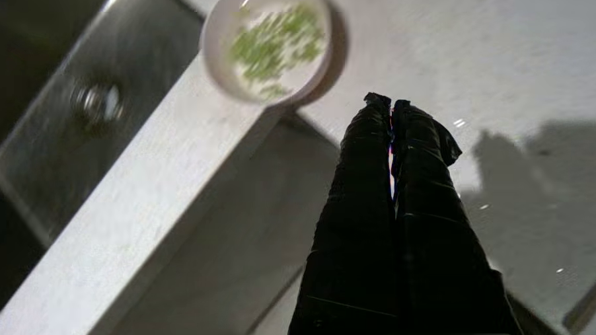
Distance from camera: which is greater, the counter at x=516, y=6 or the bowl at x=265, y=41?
The bowl
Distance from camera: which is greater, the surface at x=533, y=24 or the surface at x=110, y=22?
The surface at x=110, y=22
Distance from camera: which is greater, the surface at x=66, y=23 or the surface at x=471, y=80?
The surface at x=66, y=23
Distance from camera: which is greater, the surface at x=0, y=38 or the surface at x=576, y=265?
The surface at x=0, y=38
